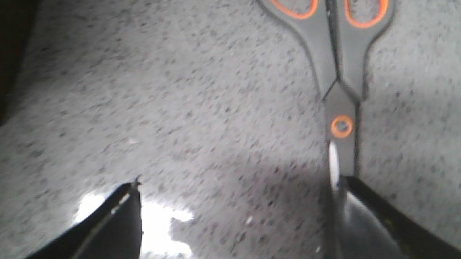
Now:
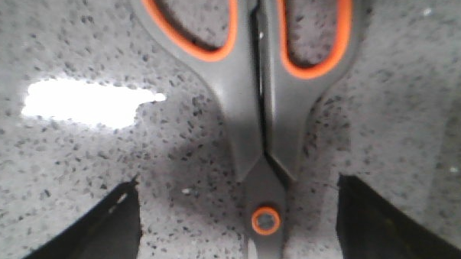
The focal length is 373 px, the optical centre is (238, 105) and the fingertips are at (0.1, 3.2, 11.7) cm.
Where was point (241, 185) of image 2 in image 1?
[323, 101]
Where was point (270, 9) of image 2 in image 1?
out of view
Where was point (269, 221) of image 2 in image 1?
[344, 127]
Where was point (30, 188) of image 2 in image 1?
[181, 110]
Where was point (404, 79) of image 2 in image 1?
[430, 36]
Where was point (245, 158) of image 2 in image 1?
[324, 82]
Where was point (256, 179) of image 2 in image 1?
[333, 97]
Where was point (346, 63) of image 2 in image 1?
[389, 16]
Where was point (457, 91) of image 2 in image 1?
out of view
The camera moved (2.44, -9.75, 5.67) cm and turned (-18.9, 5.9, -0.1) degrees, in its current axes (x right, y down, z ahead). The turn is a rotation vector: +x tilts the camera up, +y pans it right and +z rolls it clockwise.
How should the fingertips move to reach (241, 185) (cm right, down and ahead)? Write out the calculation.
In image 1: (323, 101)
Lens distortion: small
With the camera's turn undone = (323, 101) rotated by (18.9, -5.9, 0.1) degrees = (287, -26)
Parallax in y = -26 − 185 = -211 px
Pixels from centre = -26 − 105 = -131 px
Depth = (focal length × move down − pixels from centre × move ahead) ÷ parallax = (373 × (-9.75) − (-131) × 5.67) ÷ (-211) = (-3636.75 − (-742.77)) ÷ (-211) = -2893.98 ÷ (-211) = 13.7 cm
Right of the camera = (x − centre x) × depth ÷ focal length = (241 − 238) × 13.7 ÷ 373 = 0.1 cm
Down from the camera = (y − centre y) × depth ÷ focal length = (185 − 105) × 13.7 ÷ 373 = 2.9 cm
From the fingertips = (right, down, depth) − fingertips = (0.1, 2.9, 13.7) − (0.1, 3.2, 11.7) = (0.0, -0.3, 2.0) cm
Is that point where the fingertips would close? no
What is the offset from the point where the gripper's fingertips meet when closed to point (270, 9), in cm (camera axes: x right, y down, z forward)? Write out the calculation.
In image 1: out of view, so can't triangulate
Depth ≈ 12.5 cm
Right of the camera = (x − centre x) × depth ÷ focal length = (270 − 238) × 12.5 ÷ 373 = 1.1 cm
Down from the camera = (y − centre y) × depth ÷ focal length = (9 − 105) × 12.5 ÷ 373 = -3.2 cm
From the fingertips = (right, down, depth) − fingertips = (1.1, -3.2, 12.5) − (0.1, 3.2, 11.7) = (1.0, -6.4, 0.8) cm
Is that point where the fingertips would close? no
